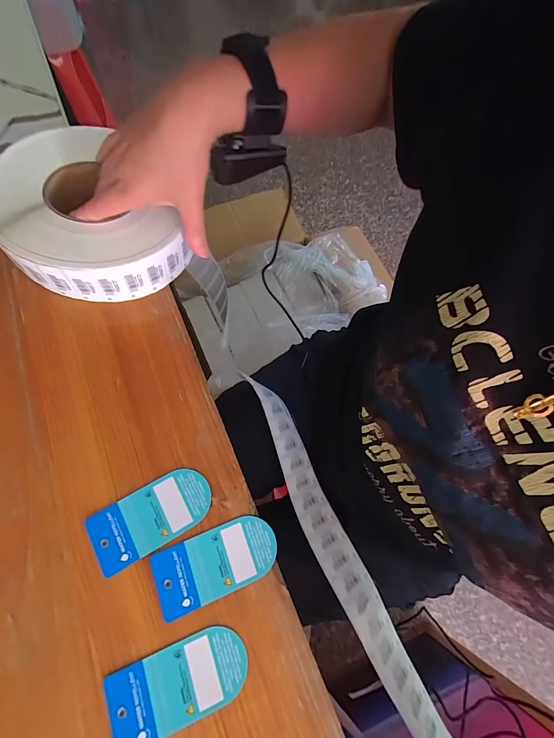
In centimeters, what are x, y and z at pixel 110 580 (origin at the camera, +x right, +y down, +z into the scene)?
(-12.3, 15.7, 24.7)

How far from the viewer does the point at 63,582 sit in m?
0.24

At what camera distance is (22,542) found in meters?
0.25

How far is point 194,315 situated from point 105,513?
576 millimetres

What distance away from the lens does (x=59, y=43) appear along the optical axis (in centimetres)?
95.4

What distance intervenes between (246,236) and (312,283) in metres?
0.25

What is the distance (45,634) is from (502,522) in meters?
0.31

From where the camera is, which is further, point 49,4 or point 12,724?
point 49,4

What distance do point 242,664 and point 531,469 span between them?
234 millimetres

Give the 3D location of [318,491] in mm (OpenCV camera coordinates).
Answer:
(47, 141, 381)

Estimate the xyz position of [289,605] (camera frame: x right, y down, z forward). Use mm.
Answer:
(10, 184, 258)

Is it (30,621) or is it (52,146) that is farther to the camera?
(52,146)

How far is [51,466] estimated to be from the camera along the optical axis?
0.27 m

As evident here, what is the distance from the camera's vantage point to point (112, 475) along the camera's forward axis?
0.894ft

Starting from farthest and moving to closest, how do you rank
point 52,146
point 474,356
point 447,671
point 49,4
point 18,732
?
point 49,4
point 447,671
point 52,146
point 18,732
point 474,356

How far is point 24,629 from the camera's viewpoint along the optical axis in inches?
9.18

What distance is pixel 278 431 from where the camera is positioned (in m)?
0.37

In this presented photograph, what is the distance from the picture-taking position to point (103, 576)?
0.25 m

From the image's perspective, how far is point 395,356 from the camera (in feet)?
0.78

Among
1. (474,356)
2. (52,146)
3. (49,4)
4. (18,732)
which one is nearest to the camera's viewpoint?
(474,356)

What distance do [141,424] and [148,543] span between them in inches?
3.70

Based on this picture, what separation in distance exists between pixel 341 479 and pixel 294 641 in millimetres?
243

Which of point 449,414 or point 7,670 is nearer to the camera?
point 449,414
